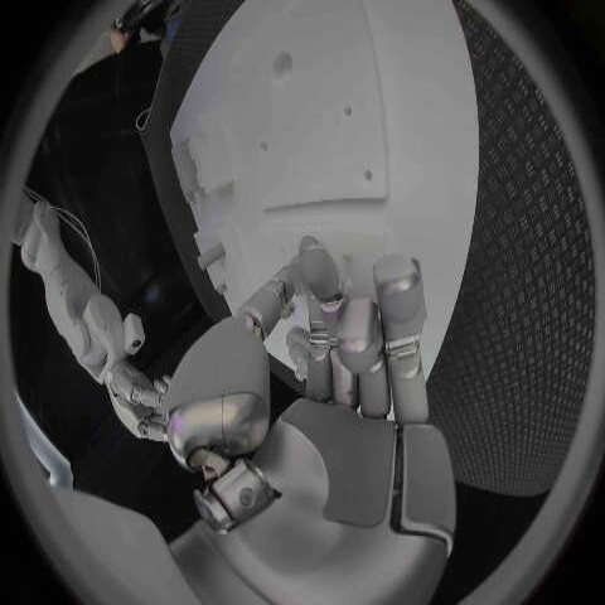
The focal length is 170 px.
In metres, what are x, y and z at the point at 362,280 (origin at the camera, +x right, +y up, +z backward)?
(0.042, 0.013, -0.121)

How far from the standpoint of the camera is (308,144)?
94mm

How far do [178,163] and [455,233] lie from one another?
28.1cm

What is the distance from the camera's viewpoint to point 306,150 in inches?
3.80

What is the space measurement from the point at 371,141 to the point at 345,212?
4.2 centimetres

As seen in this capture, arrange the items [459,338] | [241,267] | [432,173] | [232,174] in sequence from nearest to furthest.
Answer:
[432,173] → [459,338] → [232,174] → [241,267]

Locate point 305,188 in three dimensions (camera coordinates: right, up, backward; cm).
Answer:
(0.1, 6.3, -11.0)

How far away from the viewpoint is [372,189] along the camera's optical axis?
0.284 feet

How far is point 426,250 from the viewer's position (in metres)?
0.087

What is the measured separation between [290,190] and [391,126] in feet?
0.253

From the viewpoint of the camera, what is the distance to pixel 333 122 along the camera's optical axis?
0.259 ft

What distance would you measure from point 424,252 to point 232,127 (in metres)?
0.183

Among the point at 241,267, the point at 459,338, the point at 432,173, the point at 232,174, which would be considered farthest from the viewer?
the point at 241,267

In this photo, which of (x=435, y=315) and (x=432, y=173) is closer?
(x=432, y=173)

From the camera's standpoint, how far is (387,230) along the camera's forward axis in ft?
0.322

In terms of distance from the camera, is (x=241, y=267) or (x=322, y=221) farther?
(x=241, y=267)

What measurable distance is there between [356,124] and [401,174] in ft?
0.110

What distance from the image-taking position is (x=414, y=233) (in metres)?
0.088

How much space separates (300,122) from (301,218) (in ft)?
0.194

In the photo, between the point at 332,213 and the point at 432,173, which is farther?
the point at 332,213

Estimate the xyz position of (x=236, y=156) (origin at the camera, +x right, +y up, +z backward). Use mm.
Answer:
(-68, 115, -141)

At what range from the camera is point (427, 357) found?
11.8 cm

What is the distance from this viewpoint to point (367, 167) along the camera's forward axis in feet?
0.268
